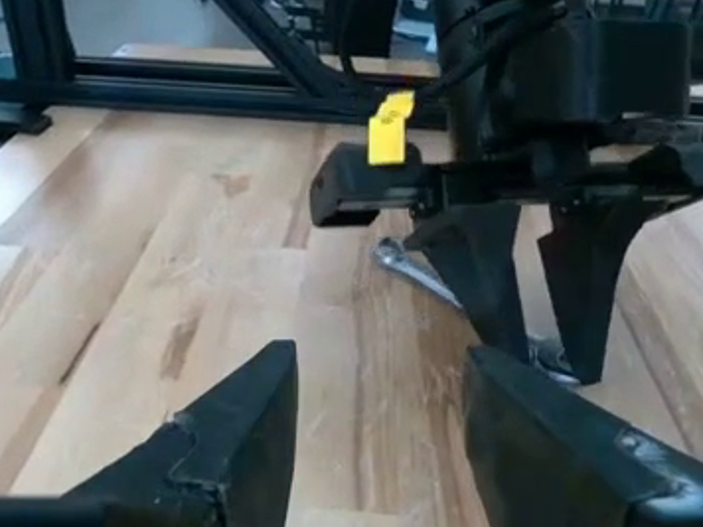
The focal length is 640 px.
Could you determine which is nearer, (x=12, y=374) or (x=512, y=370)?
(x=512, y=370)

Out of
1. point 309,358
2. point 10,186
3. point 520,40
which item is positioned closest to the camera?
point 520,40

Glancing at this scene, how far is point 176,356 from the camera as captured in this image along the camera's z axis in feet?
0.903

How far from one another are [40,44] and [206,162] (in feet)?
0.584

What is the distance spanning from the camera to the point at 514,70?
237mm

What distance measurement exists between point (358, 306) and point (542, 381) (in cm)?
22.7

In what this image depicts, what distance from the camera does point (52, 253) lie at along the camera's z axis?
0.335 m

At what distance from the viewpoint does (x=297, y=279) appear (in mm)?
329

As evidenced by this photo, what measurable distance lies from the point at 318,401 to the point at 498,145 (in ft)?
0.410

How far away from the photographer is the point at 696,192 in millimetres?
269

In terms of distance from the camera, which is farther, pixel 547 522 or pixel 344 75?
pixel 344 75

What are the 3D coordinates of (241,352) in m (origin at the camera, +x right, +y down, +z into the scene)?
(-0.049, 0.039, 0.281)

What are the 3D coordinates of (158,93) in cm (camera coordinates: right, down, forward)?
(-15.3, -13.5, 50.1)

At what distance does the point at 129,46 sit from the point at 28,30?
0.169m

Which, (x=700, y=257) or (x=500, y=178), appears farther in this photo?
(x=700, y=257)

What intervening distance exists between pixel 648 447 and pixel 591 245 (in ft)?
0.696

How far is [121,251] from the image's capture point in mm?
339

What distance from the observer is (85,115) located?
19.40 inches

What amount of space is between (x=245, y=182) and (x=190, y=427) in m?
0.356

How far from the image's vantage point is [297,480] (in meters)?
0.227

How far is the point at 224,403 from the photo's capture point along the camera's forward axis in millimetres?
79

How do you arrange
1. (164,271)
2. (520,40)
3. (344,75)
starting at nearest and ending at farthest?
(520,40), (164,271), (344,75)

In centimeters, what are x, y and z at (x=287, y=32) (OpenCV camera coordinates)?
(-4.9, -17.4, 47.8)
